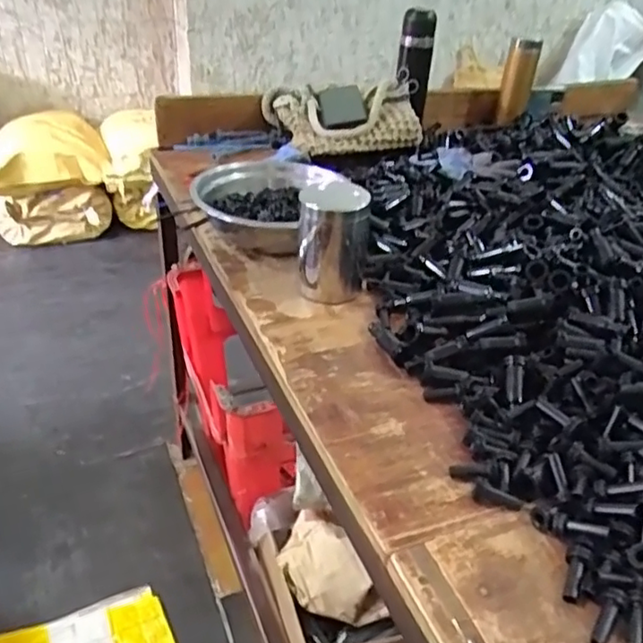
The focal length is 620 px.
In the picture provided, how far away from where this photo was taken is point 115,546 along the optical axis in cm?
129.0

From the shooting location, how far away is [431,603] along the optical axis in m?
0.42

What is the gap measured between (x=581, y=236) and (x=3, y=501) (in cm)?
126.3

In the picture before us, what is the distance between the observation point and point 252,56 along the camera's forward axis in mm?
2536

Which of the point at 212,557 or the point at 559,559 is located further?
the point at 212,557

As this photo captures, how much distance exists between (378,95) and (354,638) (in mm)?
894

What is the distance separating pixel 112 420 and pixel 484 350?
1.19m

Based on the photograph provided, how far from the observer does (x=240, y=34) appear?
8.590 ft

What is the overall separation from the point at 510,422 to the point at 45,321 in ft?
5.13

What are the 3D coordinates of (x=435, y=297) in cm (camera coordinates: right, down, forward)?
(12.3, -2.6, 67.0)

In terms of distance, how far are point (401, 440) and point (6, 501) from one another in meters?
1.13

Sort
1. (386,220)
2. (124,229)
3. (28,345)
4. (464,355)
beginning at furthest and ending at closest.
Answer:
(124,229) → (28,345) → (386,220) → (464,355)

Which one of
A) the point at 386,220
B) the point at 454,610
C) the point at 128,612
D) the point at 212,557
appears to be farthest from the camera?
the point at 212,557

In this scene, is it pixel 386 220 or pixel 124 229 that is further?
pixel 124 229

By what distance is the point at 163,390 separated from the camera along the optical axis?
1.68 m

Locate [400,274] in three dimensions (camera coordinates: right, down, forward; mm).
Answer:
(94, -56, 741)

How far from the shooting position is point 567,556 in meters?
0.45

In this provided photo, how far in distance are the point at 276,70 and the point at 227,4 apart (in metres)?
0.30

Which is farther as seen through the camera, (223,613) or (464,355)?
(223,613)

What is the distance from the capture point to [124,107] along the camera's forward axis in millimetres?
2509

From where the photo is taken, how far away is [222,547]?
1273 millimetres

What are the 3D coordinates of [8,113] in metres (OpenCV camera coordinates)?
(-1.238, -0.823, 2.461)

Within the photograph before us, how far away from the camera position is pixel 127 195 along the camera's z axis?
7.394ft
